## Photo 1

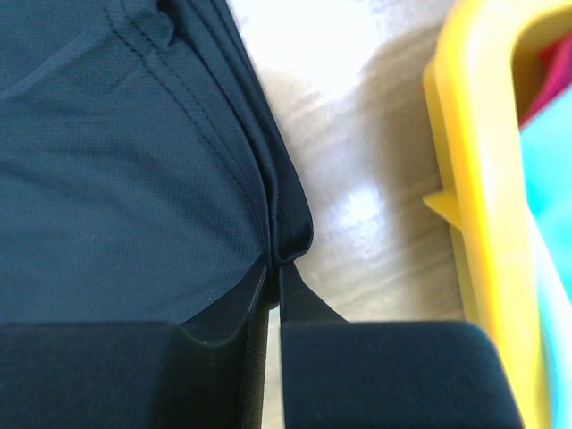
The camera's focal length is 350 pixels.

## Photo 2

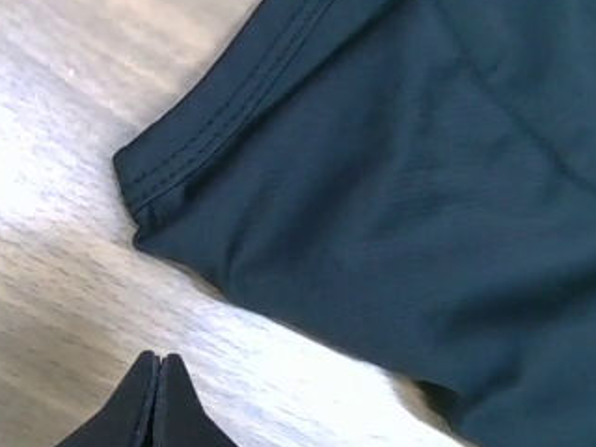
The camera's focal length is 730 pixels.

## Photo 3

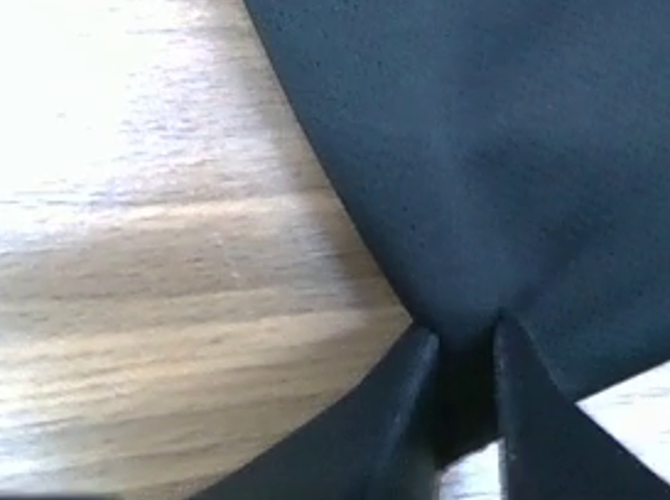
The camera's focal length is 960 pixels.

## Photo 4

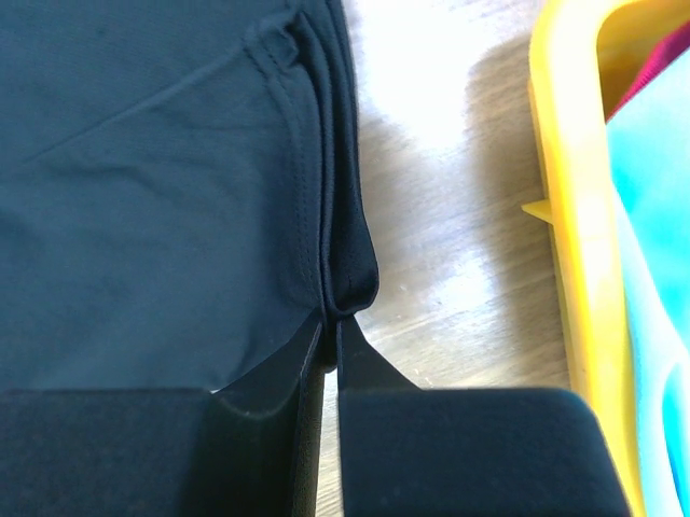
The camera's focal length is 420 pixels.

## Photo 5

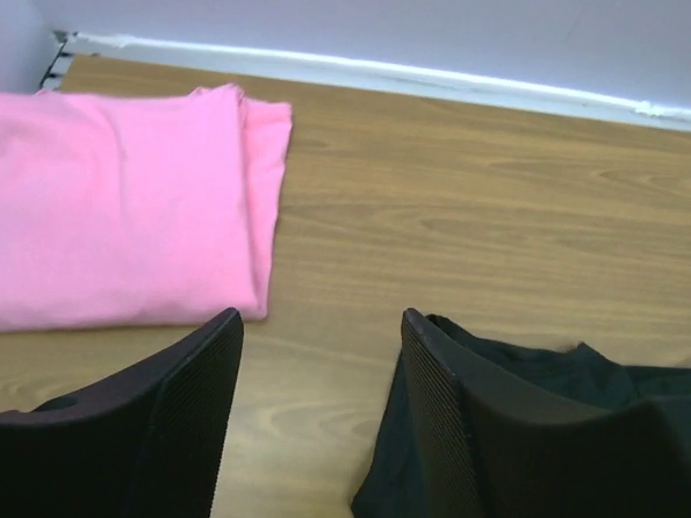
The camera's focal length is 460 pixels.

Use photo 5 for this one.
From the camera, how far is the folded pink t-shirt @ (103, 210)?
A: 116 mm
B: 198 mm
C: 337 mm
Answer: C: 337 mm
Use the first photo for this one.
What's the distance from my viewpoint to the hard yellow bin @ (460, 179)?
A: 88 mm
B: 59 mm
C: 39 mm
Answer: A: 88 mm
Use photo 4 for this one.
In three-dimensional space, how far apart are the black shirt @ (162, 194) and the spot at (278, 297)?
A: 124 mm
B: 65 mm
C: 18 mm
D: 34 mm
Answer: B: 65 mm
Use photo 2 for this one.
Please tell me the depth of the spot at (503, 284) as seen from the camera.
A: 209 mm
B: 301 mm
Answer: A: 209 mm
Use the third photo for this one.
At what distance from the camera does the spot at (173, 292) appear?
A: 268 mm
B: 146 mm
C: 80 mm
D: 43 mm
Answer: B: 146 mm
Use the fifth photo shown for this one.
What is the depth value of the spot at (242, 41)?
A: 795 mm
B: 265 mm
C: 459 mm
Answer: C: 459 mm
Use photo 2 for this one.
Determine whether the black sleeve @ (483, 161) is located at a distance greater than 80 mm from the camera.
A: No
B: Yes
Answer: B: Yes
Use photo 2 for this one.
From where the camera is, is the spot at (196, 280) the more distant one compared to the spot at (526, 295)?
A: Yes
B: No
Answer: B: No
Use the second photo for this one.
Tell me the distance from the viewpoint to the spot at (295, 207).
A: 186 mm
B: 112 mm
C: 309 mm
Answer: A: 186 mm
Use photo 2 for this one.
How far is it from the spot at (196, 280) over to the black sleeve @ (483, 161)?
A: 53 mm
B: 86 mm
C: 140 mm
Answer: B: 86 mm
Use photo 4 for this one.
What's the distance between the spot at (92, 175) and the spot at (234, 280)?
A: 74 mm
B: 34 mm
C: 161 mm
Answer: A: 74 mm
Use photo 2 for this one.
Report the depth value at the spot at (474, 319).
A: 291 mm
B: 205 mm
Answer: B: 205 mm
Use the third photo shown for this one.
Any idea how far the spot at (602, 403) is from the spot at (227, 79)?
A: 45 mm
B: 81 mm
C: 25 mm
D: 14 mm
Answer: B: 81 mm
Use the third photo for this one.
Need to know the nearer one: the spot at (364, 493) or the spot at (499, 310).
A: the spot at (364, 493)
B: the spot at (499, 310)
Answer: A: the spot at (364, 493)
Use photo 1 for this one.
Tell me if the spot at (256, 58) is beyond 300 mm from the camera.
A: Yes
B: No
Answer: B: No
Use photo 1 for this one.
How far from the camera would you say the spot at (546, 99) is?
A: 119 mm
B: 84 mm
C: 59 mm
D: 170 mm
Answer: B: 84 mm
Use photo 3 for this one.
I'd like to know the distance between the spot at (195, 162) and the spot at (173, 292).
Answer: 19 mm
